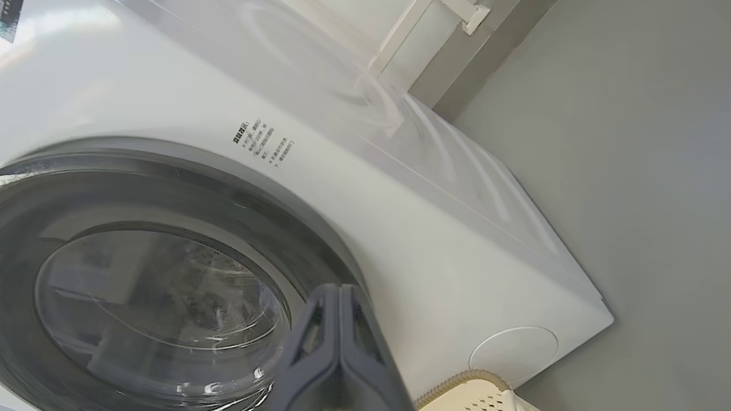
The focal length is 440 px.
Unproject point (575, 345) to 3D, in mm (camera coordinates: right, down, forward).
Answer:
(245, 165, 521)

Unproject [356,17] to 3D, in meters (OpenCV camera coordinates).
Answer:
(-0.023, -0.439, 1.036)

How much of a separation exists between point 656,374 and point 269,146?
452mm

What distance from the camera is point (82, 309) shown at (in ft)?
1.517

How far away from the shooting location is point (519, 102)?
3.080ft

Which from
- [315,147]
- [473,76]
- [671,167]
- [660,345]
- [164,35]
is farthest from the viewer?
[473,76]

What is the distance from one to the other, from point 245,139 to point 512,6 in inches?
34.46

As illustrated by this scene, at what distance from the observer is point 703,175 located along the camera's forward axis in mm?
532

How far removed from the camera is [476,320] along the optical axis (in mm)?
488

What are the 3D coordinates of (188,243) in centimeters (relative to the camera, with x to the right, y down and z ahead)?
(-18.0, 4.0, 42.9)

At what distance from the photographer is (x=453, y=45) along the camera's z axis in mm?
1125

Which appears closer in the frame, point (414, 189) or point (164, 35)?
point (164, 35)

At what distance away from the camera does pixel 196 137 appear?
13.85 inches

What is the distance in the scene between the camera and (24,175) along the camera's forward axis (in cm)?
31.5

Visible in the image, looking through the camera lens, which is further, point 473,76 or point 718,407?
point 473,76

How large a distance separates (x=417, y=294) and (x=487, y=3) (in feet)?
2.977

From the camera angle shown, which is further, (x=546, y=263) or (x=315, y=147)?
(x=546, y=263)

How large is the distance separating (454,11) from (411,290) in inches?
32.25

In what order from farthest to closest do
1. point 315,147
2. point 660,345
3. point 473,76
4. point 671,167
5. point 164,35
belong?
point 473,76 → point 671,167 → point 660,345 → point 315,147 → point 164,35

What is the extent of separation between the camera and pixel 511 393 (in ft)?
1.384

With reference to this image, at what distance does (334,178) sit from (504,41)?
2.705 ft

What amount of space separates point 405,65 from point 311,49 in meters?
0.653

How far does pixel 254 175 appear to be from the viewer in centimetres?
36.3
